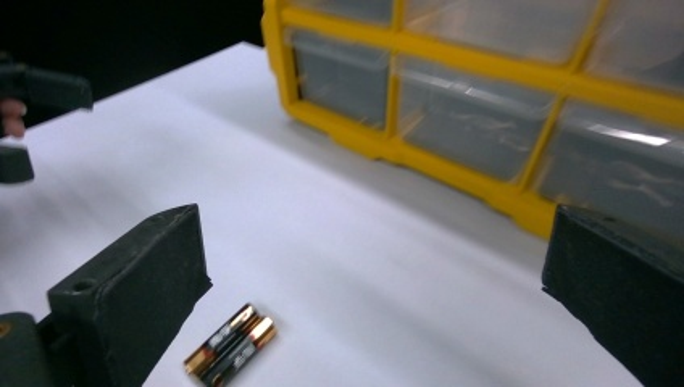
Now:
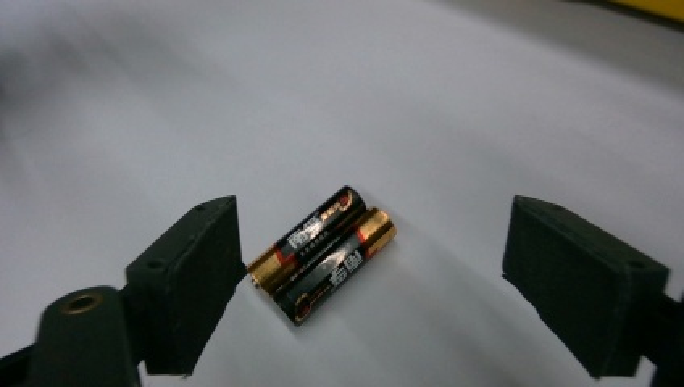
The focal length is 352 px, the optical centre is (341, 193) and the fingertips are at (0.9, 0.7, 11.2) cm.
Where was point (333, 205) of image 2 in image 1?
[238, 316]
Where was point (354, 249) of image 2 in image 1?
[250, 343]
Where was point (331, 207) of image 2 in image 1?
[237, 317]
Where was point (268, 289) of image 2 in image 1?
[197, 373]
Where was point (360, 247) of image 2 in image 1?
[254, 342]
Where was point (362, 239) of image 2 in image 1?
[255, 337]
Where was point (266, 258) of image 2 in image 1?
[196, 354]
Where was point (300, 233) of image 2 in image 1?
[218, 336]
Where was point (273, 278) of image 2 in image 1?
[200, 366]
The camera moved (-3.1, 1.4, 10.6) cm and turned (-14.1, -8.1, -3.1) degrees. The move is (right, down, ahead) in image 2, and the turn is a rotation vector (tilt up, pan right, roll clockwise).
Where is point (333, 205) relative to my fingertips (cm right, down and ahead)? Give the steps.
In image 1: (238, 316)
Lens distortion: small
Without the rotation = (238, 316) rotated by (14.1, 8.1, 3.1) degrees = (290, 219)
Disparity in x = 290 - 333 = -43 px
Pixels from centre = 290 - 341 = -51 px
Depth = (focal length · move right - pixels from centre · move ahead) / disparity = (352 · (-3.1) - (-51) · 10.6) / (-43) = (-1091.2 - (-540.6)) / (-43) = -550.6 / (-43) = 12.8 cm
Right of the camera = (x - centre x) · depth / focal length = (333 - 341) · 12.8 / 352 = -0.3 cm
Down from the camera = (y - centre y) · depth / focal length = (205 - 193) · 12.8 / 352 = 0.4 cm
Offset = (right, down, depth) - fingertips = (-0.3, 0.4, 12.8) - (0.9, 0.7, 11.2) = (-1.2, -0.3, 1.6) cm
Is that point where the fingertips would close? no
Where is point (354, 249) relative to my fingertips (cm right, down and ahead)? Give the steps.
In image 1: (250, 343)
Lens distortion: small
Without the rotation = (250, 343) rotated by (14.1, 8.1, 3.1) degrees = (301, 243)
Disparity in x = 301 - 354 = -53 px
Pixels from centre = 301 - 341 = -40 px
Depth = (focal length · move right - pixels from centre · move ahead) / disparity = (352 · (-3.1) - (-40) · 10.6) / (-53) = (-1091.2 - (-424)) / (-53) = -667.2 / (-53) = 12.6 cm
Right of the camera = (x - centre x) · depth / focal length = (354 - 341) · 12.6 / 352 = 0.5 cm
Down from the camera = (y - centre y) · depth / focal length = (249 - 193) · 12.6 / 352 = 2.0 cm
Offset = (right, down, depth) - fingertips = (0.5, 2.0, 12.6) - (0.9, 0.7, 11.2) = (-0.4, 1.3, 1.4) cm
Is that point where the fingertips would close? maybe
